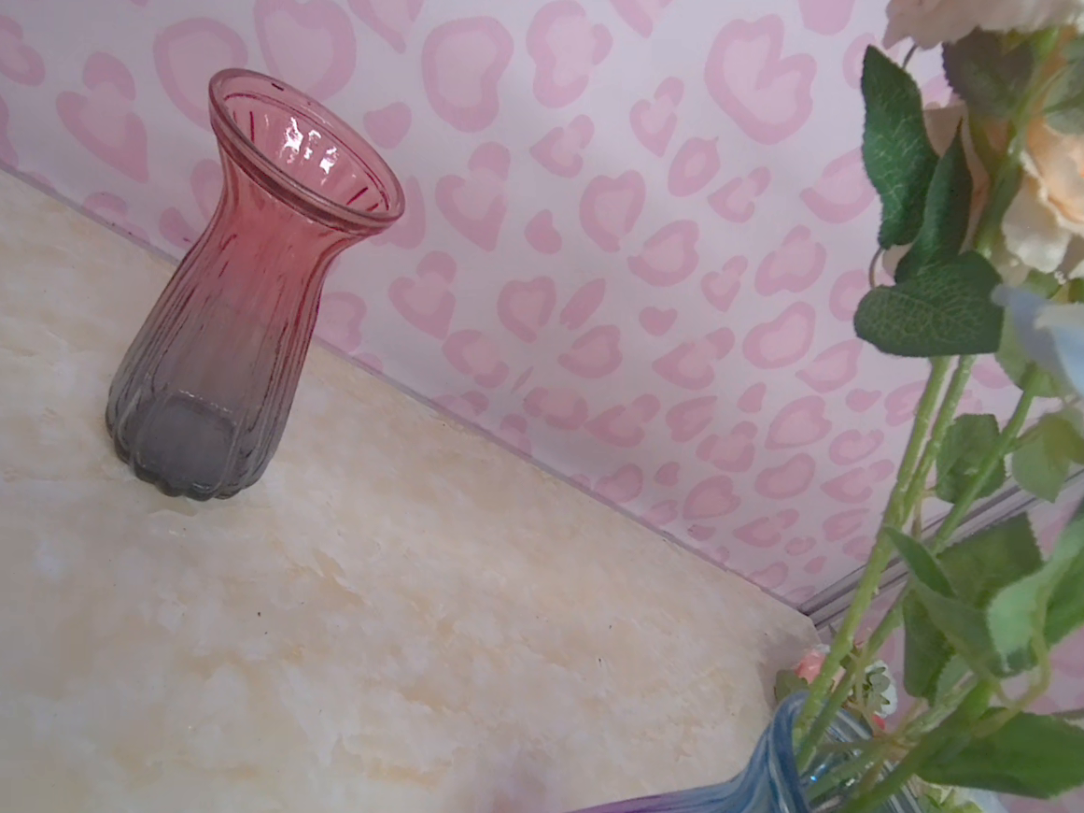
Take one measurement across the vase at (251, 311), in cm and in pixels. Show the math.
Real size ~ 22.7 cm
Edge pixels: (192, 496), (319, 104)
Size in pixels = sqrt((319 - 192)**2 + (496 - 104)**2) = 412 px
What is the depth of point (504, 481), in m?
0.63
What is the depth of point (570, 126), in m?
0.51
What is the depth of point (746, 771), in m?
0.26
